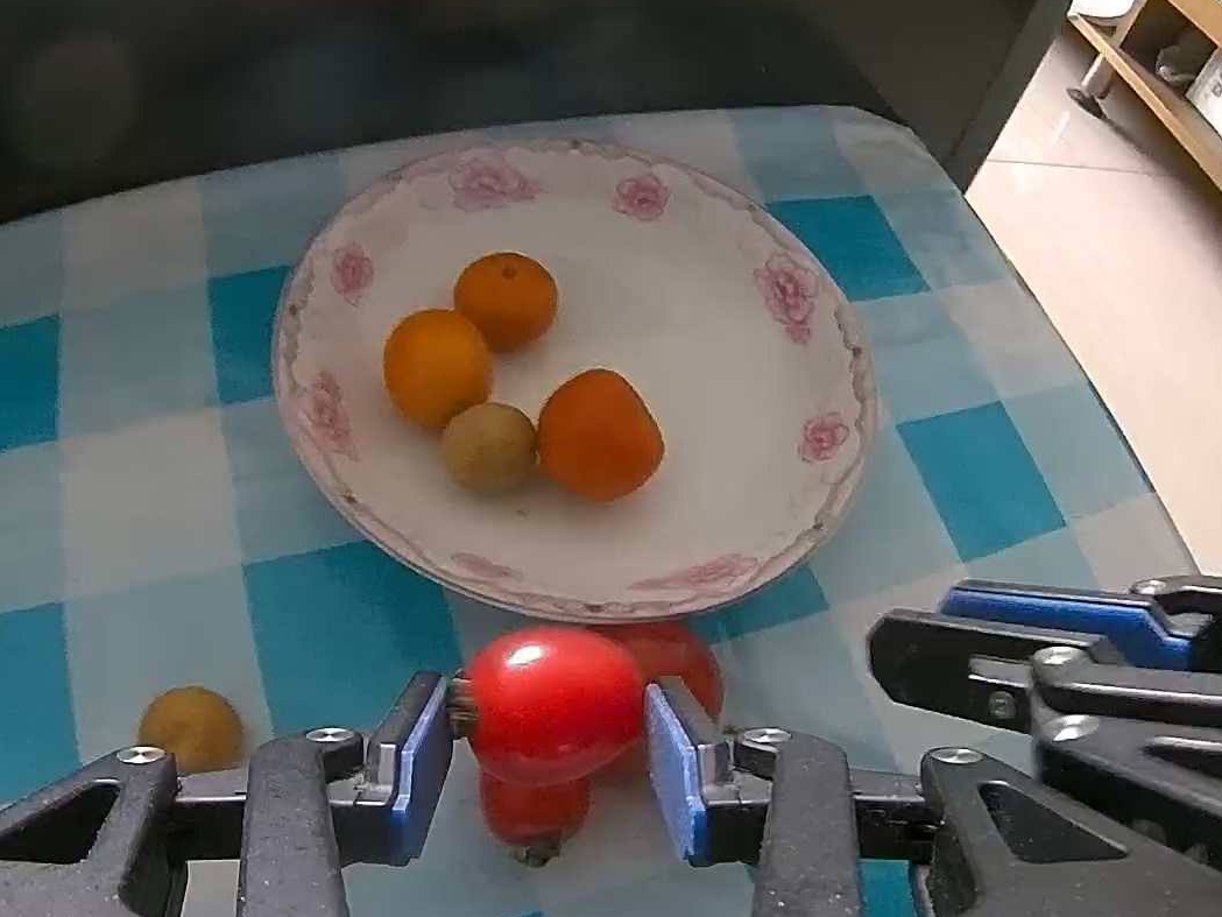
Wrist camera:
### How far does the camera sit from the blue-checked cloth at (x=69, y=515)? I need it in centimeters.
It's about 23.8 cm away.

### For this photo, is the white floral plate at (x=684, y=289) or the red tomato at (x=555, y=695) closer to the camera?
The red tomato.

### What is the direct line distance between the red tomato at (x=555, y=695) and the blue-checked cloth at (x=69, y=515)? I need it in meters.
I'd say 0.183 m.

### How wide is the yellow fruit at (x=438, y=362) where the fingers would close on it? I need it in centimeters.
Something like 3.2 cm.

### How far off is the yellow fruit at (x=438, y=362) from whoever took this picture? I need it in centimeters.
That's 24.4 cm.

